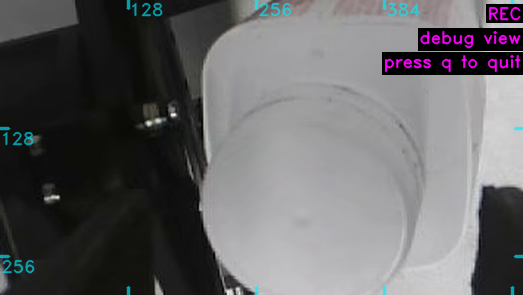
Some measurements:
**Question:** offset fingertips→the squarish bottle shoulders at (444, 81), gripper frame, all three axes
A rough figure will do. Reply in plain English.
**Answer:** Shift 3 centimeters to the right, 2 centimeters up and 3 centimeters forward.

